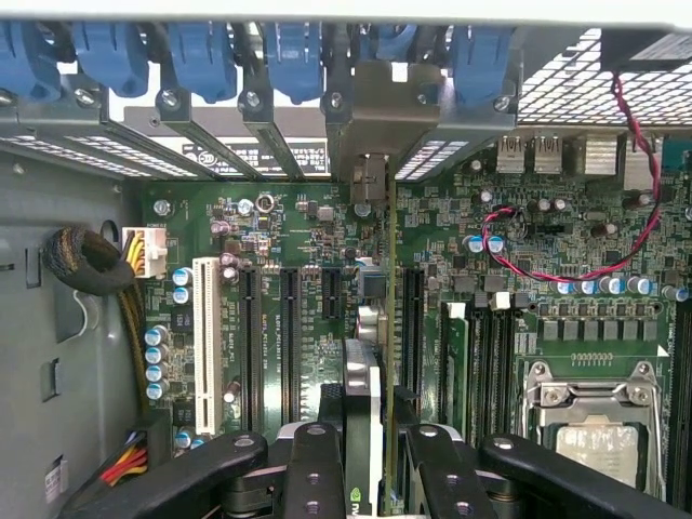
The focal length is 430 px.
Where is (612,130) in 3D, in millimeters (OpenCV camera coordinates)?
(113, -57, 178)

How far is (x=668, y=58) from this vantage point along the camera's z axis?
0.08 m

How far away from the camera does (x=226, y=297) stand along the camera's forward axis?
0.21m

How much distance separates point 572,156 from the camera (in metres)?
0.19

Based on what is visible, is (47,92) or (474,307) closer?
(47,92)

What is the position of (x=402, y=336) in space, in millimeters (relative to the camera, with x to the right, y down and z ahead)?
(29, 37, 216)

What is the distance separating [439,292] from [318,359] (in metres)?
0.07

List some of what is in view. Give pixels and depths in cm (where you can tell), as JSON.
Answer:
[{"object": "gpu", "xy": [364, 389]}, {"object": "green motherboard", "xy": [291, 217], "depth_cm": 21.3}, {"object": "processor socket", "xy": [589, 416], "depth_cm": 21.7}]

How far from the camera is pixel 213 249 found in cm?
21.3

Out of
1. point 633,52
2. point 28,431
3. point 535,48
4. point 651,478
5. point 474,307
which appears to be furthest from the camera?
point 651,478

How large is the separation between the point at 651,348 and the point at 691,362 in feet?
0.07

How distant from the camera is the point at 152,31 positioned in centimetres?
9.6

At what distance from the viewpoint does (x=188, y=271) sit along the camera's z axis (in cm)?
20.9

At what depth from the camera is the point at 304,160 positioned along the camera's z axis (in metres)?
0.21

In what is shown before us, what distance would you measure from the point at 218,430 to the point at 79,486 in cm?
6.1

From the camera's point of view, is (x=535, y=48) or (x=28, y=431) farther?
(x=28, y=431)

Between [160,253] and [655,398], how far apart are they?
26.2 cm

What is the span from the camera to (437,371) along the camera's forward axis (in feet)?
0.72
